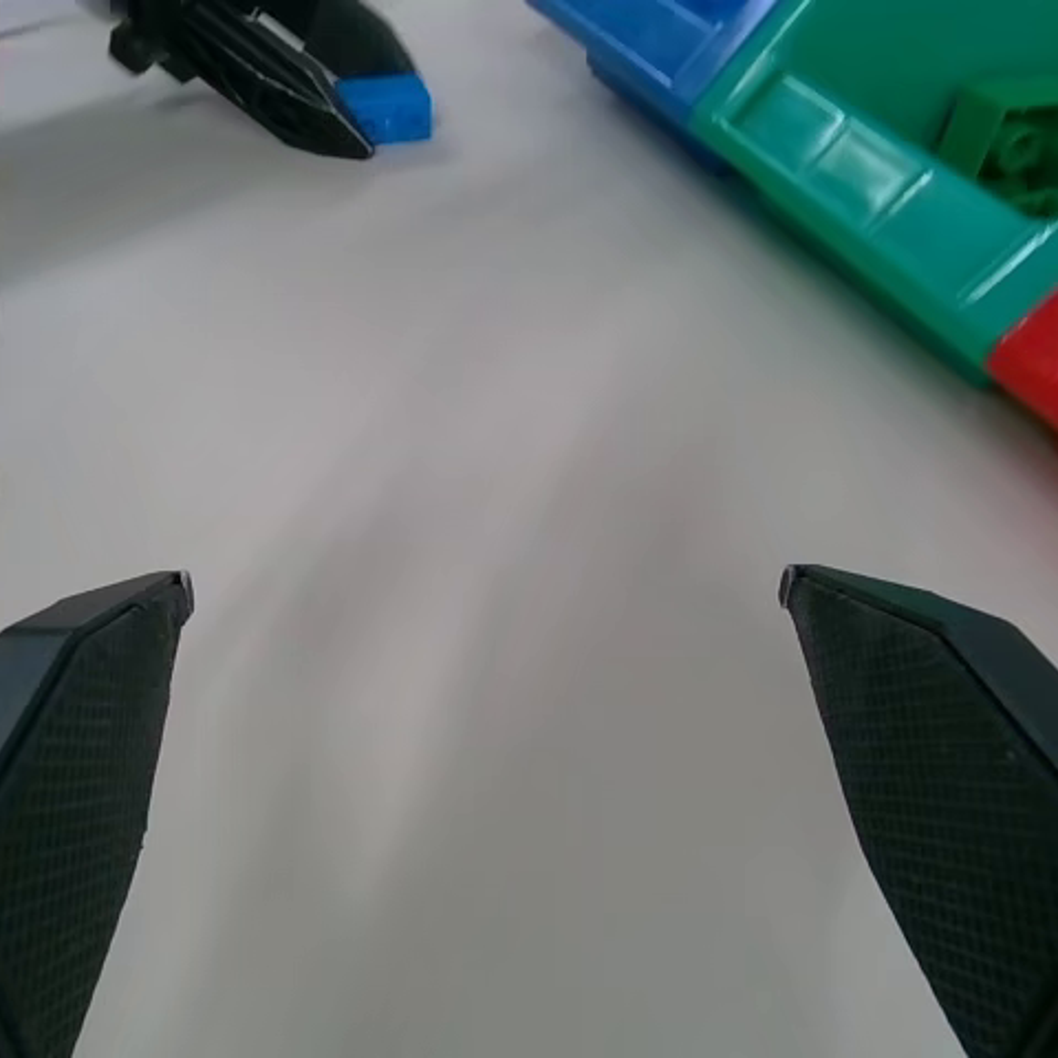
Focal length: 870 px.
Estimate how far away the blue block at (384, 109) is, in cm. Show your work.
Actual span ≈ 2.7 cm
Opposite edges: (350, 112), (430, 107)
Span in the image = √((430 − 350)² + (112 − 107)²) = 80 px
Distance = focal length × actual span ÷ span in the image = 870 × 2.7 ÷ 80 = 29.4 cm
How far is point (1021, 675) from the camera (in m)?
0.069
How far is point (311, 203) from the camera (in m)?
0.282
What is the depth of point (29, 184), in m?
0.284
